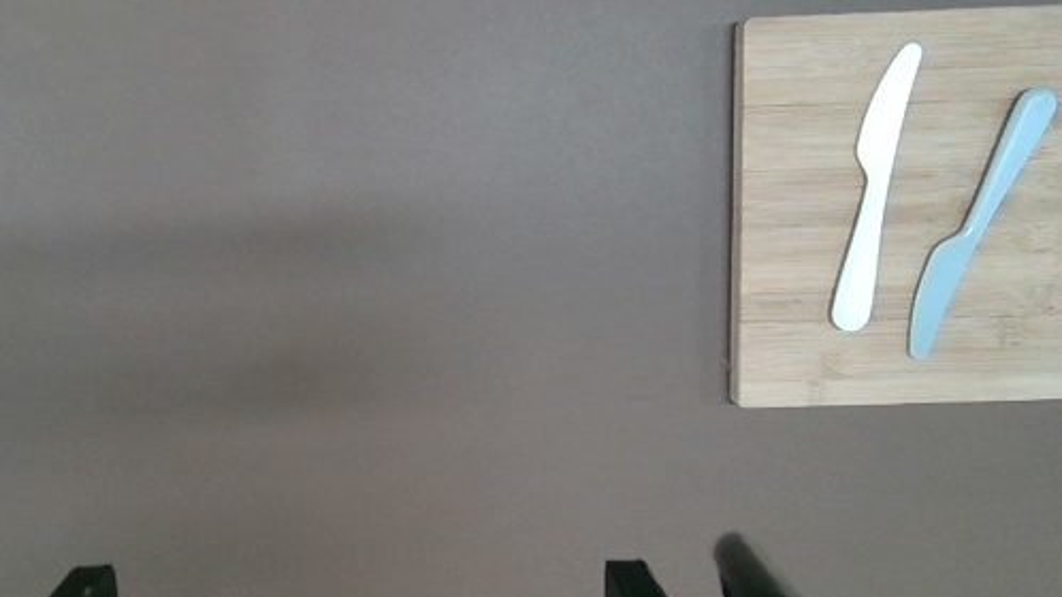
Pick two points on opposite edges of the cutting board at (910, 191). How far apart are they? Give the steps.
Real span: about 23.9 cm
Opposite edges: (910, 13), (910, 401)
Span in pixels = 401 - 13 = 388 px
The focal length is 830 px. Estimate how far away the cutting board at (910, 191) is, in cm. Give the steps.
Depth = focal length * real span / span in pixels = 830 * 23.9 / 388 = 51.1 cm
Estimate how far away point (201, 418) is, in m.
0.538
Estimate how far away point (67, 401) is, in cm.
53.9
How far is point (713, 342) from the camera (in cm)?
52.5
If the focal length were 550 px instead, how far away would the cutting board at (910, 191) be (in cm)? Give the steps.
Depth = focal length * real span / span in pixels = 550 * 23.9 / 388 = 33.9 cm
